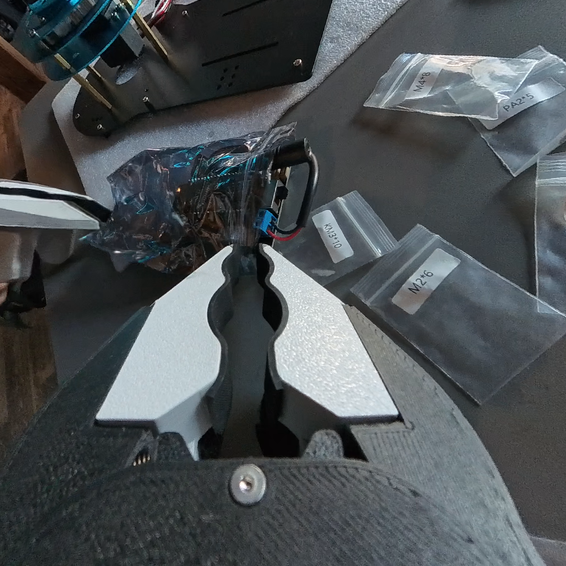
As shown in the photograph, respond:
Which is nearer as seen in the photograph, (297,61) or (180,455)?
(180,455)

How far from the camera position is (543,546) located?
9.9cm

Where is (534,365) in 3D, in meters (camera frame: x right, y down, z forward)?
(0.084, 0.028, 0.114)

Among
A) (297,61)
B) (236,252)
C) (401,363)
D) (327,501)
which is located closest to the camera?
(327,501)

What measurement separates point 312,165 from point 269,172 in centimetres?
2.1

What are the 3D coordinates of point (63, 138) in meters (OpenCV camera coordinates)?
(-0.245, -0.160, 0.309)

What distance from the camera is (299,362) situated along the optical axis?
0.078 m

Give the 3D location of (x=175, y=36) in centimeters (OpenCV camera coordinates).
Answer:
(-10.1, -22.8, 26.5)

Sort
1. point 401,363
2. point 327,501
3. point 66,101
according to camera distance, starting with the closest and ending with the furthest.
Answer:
point 327,501
point 401,363
point 66,101

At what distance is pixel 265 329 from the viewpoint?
15.3cm

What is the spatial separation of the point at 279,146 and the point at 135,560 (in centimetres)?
15.0

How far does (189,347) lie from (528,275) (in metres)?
0.125

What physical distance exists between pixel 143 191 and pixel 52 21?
6.43 inches

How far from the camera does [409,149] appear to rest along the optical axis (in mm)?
156

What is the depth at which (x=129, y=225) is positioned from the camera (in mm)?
177

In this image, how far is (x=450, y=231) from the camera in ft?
0.450

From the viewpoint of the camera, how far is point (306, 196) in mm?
148

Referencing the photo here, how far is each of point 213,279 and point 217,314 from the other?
0.014 metres

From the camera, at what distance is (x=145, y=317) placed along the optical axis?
87mm

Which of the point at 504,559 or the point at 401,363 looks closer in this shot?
the point at 504,559

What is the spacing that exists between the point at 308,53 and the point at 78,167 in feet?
0.754

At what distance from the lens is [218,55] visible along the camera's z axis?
0.228 meters

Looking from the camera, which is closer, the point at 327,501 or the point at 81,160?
the point at 327,501
